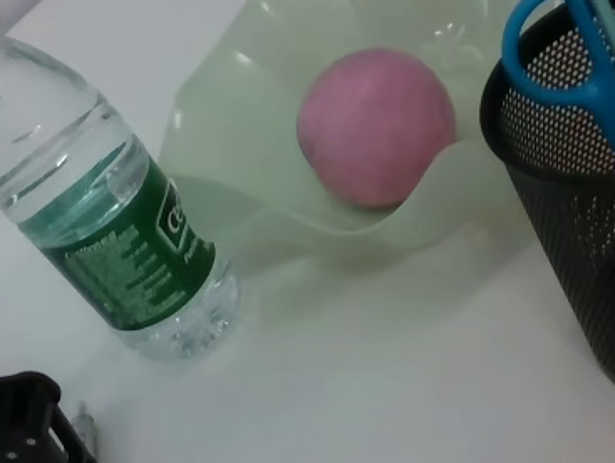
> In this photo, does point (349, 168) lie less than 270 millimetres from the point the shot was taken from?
No.
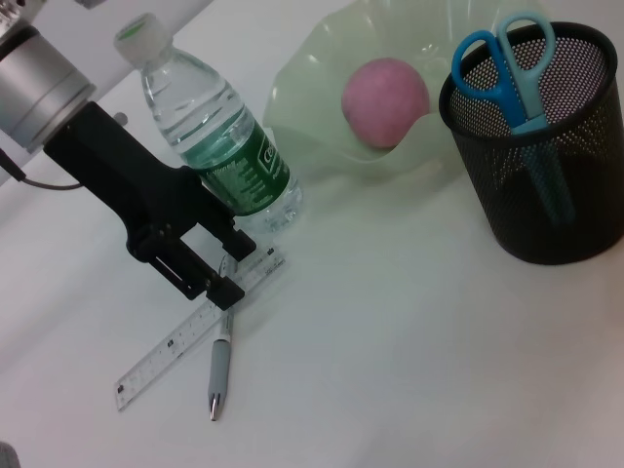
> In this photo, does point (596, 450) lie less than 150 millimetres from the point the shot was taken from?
No.
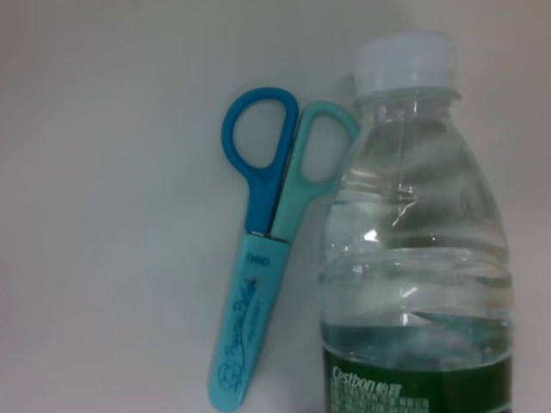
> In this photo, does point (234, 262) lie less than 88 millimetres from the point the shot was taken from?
No.
